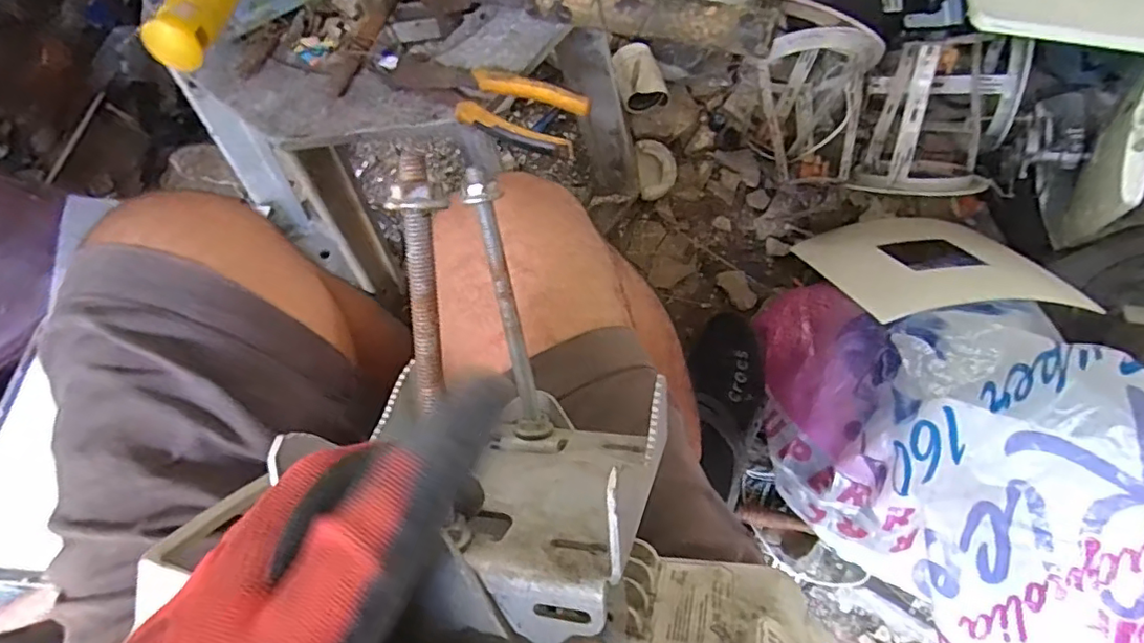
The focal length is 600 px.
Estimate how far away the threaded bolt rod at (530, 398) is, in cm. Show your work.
Edges: (478, 167), (535, 440)
Actual size ≈ 11.5 cm
Size in the image = √((535 − 478)² + (440 − 167)²) = 279 px
Depth = focal length × actual size / size in the image = 600 × 11.5 / 279 = 24.7 cm
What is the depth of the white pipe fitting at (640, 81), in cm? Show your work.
Edges: (627, 43), (649, 109)
Actual size ≈ 9.6 cm
Size in the image = √((649 − 627)² + (109 − 43)²) = 70 px
Depth = focal length × actual size / size in the image = 600 × 9.6 / 70 = 82.3 cm
